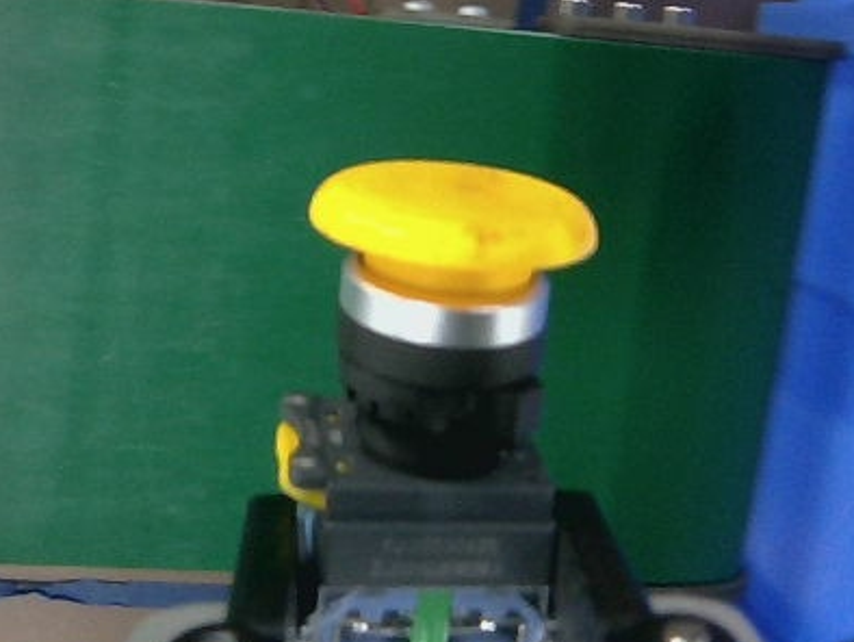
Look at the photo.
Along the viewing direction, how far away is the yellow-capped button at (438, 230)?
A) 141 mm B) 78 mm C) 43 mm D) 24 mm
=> A
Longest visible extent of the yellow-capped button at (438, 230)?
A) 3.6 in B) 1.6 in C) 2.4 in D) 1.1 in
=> B
